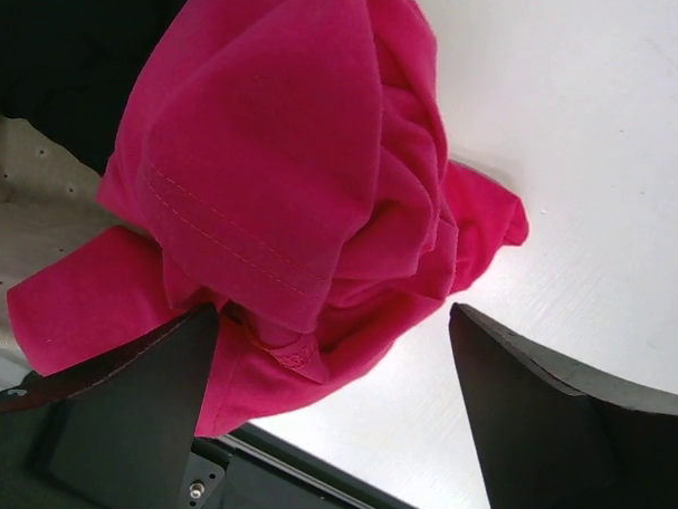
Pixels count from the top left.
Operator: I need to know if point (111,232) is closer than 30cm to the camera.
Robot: yes
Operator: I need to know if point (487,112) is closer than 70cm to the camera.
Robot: yes
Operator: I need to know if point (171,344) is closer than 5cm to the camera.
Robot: no
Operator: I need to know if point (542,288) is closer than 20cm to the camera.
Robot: no
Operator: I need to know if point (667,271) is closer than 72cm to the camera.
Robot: yes
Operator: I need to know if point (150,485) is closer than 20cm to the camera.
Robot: yes
